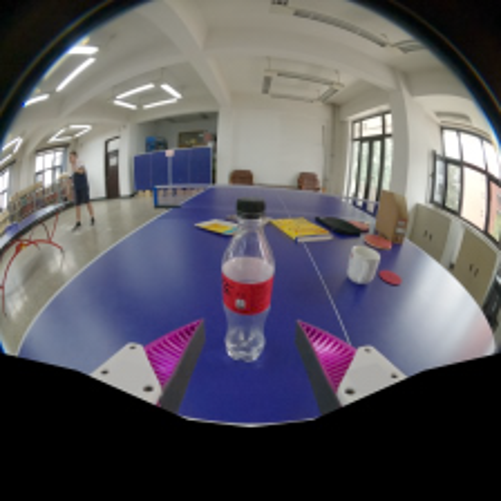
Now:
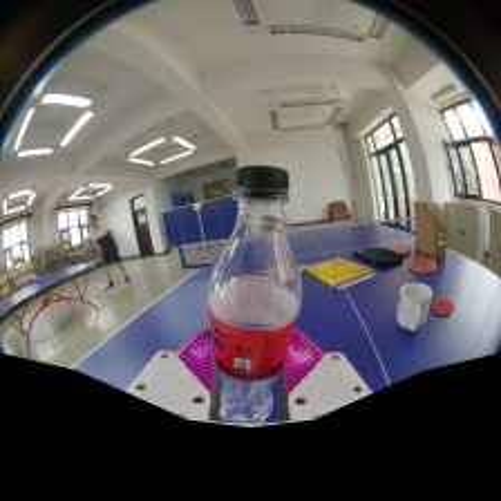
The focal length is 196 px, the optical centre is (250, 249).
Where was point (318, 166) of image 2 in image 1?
[298, 136]
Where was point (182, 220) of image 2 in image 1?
[152, 165]
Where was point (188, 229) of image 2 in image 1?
[157, 174]
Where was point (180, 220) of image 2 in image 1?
[150, 165]
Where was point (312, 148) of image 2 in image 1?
[296, 118]
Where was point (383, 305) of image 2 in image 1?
[336, 261]
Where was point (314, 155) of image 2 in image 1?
[297, 125]
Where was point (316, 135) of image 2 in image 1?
[304, 107]
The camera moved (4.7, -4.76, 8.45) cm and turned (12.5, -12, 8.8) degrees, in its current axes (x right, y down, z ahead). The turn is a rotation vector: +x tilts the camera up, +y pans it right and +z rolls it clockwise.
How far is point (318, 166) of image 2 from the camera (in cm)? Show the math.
Match in image 1: (298, 136)
Lens distortion: too large to triangulate
Depth by eye: about 573.2 cm
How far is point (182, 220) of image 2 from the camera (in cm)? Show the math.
Match in image 1: (152, 165)
Lens distortion: too large to triangulate
Depth by eye: about 683.2 cm
